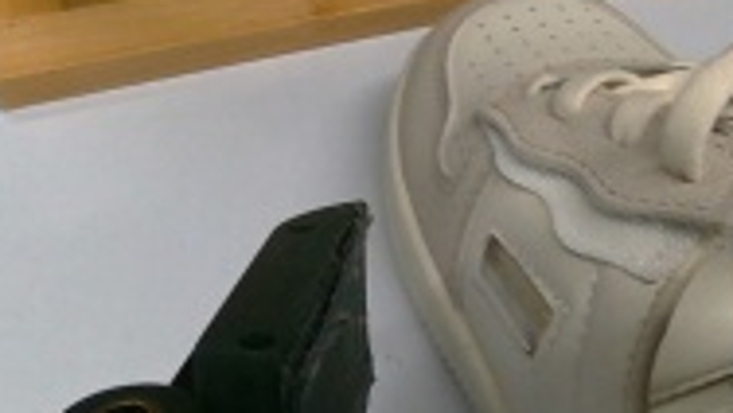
### Which of these is closer to the viewer: the point at <33, 99> or the point at <493, 395>?
A: the point at <493, 395>
B: the point at <33, 99>
A

### Which object lies further away from the lens, the point at <567, 360> or the point at <469, 200>?
A: the point at <567, 360>
B: the point at <469, 200>
B

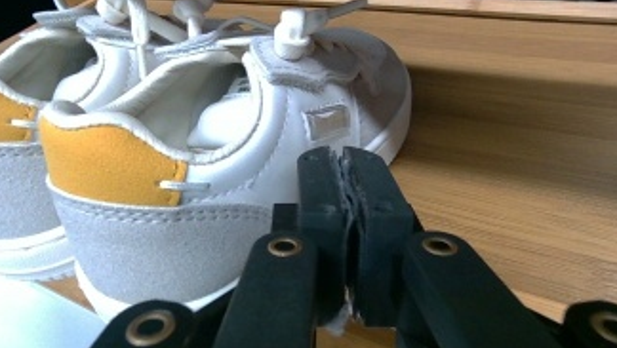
### Which of these is closer to the viewer: the point at <610, 82> or the point at <197, 280>?
A: the point at <197, 280>
B: the point at <610, 82>
A

### Which object lies further away from the lens, the point at <488, 242> or the point at <497, 23>?
A: the point at <497, 23>
B: the point at <488, 242>
A

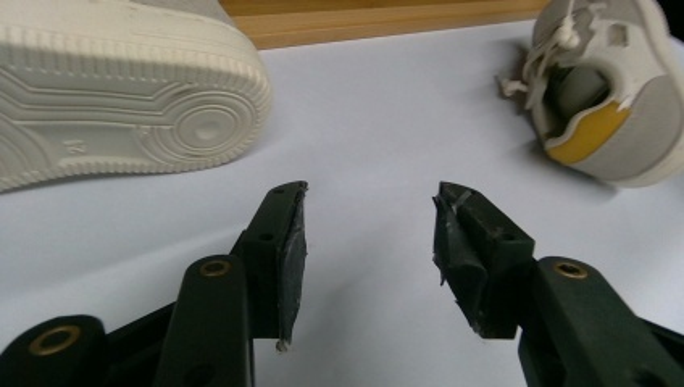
### Which of these is closer to the viewer: the point at <178, 239> or the point at <342, 165>?
A: the point at <178, 239>
B: the point at <342, 165>
A

### Which object lies further away from the lens, the point at <250, 112> or the point at <352, 66>?
A: the point at <250, 112>
B: the point at <352, 66>
B

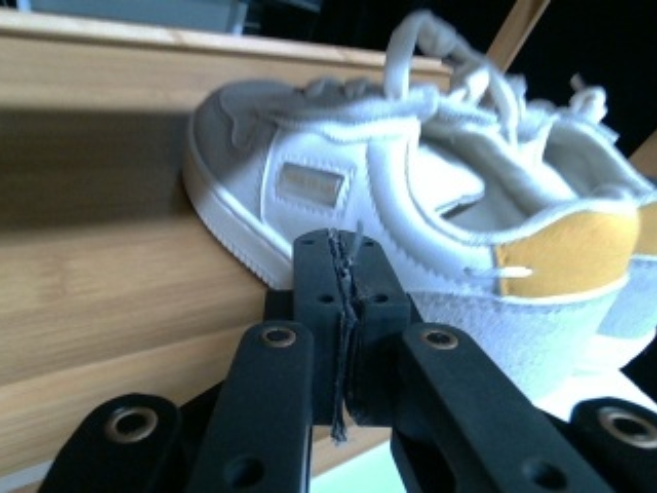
### Which of these is closer to the viewer: the point at <118, 263> or the point at <616, 85>?
A: the point at <118, 263>
B: the point at <616, 85>
A

### Which object lies further away from the lens, the point at <118, 321> or the point at <126, 87>?
A: the point at <118, 321>
B: the point at <126, 87>
B

